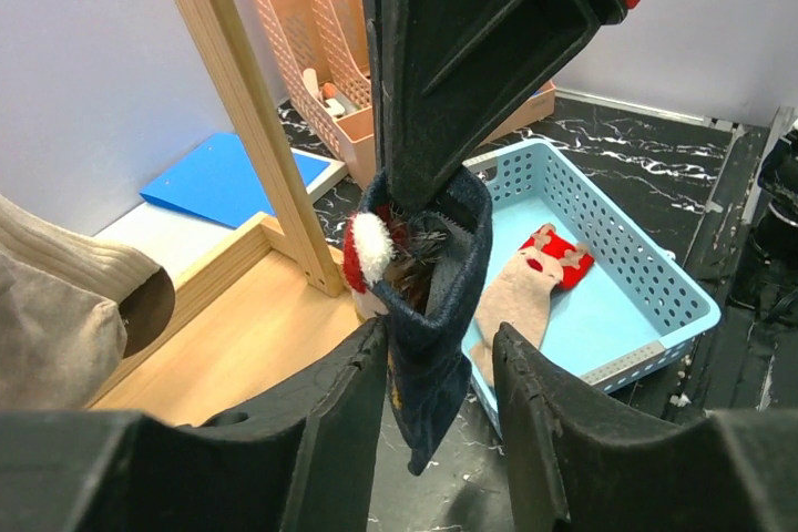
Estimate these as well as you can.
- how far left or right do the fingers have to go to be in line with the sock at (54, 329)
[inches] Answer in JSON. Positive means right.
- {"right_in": -7.4}
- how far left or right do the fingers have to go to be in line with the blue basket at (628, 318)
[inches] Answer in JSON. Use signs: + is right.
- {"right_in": 7.5}
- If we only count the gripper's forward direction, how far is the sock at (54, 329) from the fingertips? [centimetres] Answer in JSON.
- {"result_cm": 4.2}
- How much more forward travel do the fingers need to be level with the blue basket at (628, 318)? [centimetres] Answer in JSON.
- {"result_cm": 19.4}
